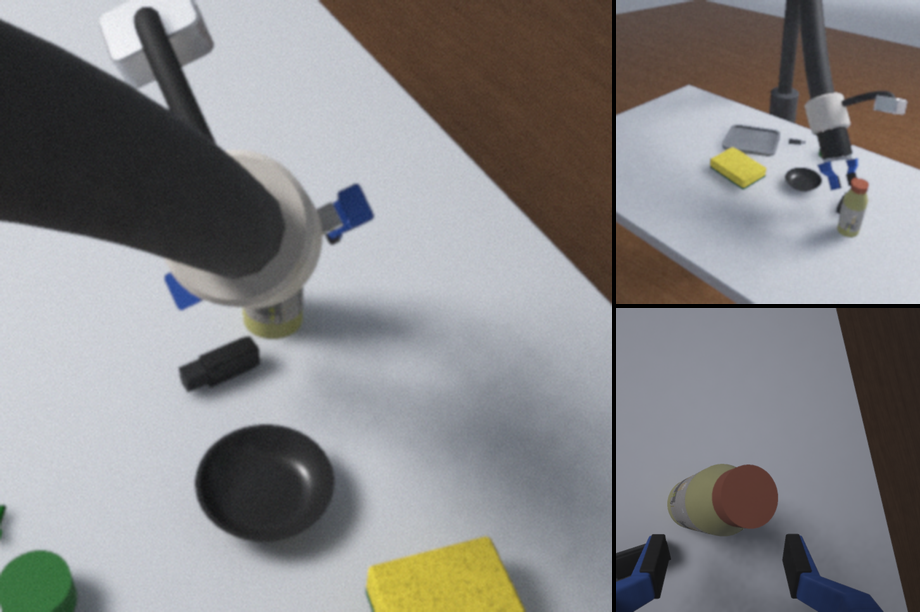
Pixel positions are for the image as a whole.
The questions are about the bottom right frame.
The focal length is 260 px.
1. What's the depth of the bottle at [724, 500] in this frame? Use cm. Leave out the unit.
11.5
2. Give the depth of the plug at [616, 566] relative to the camera. Use cm. Leave out the unit.
16.3
3. Determine whether the point at [710, 309] is positioned at a distance of less than 40 cm from the camera. (yes/no)
Yes.
4. What's the camera's distance to the point at [662, 511]? Use cm. Leave out the unit.
20.2
5. Estimate how far from the lens the point at [686, 532] is. Use cm. Leave out the unit.
20.9
6. Which is closer: the point at [866, 554], the point at [904, 495]?
point at [866, 554]
7. What distance is there between the plug at [616, 566] and the point at [710, 309]? Use cm. Leave out the unit.
25.1
8. I'd like the distance from the camera to the point at [656, 447]. Use cm. Leave out the unit.
20.9
